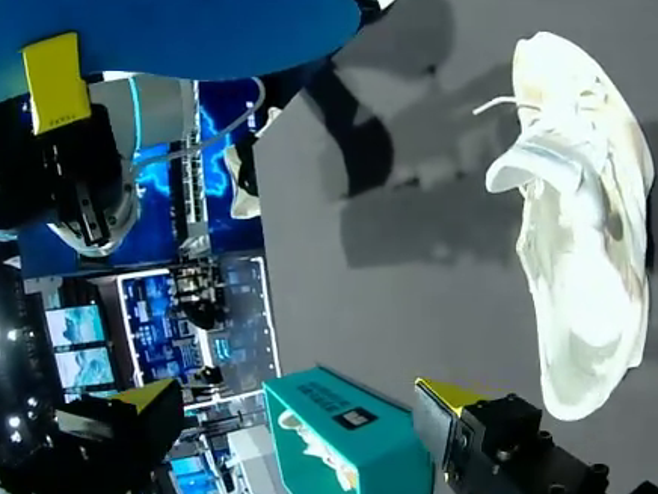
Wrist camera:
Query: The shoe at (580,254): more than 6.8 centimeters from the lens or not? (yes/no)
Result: Yes
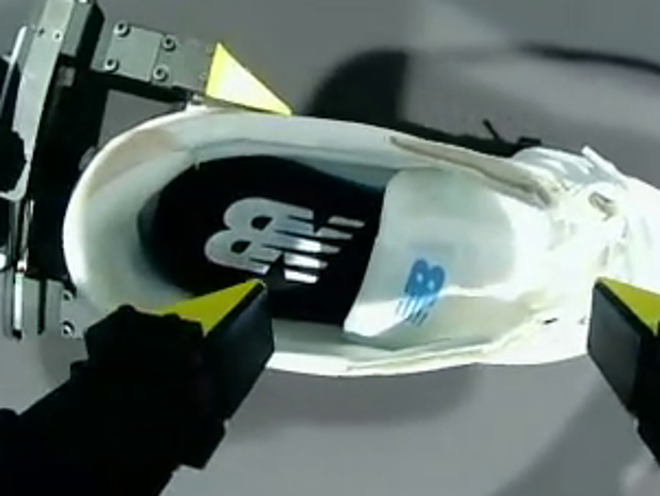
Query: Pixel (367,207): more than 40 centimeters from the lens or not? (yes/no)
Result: No
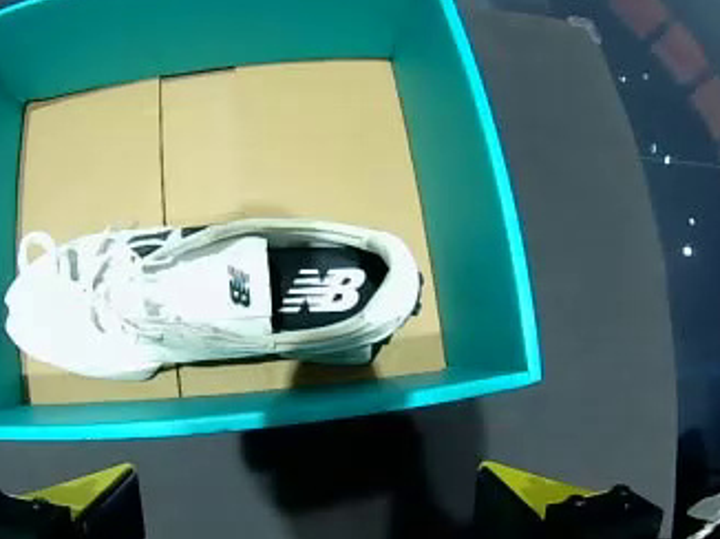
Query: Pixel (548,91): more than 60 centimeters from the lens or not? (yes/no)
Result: No
